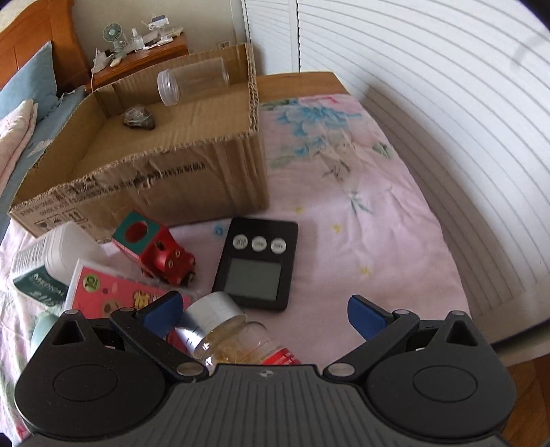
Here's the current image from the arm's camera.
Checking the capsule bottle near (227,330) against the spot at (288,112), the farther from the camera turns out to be the spot at (288,112).
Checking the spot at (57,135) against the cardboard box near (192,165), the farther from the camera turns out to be the spot at (57,135).
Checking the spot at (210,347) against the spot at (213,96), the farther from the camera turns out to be the spot at (213,96).
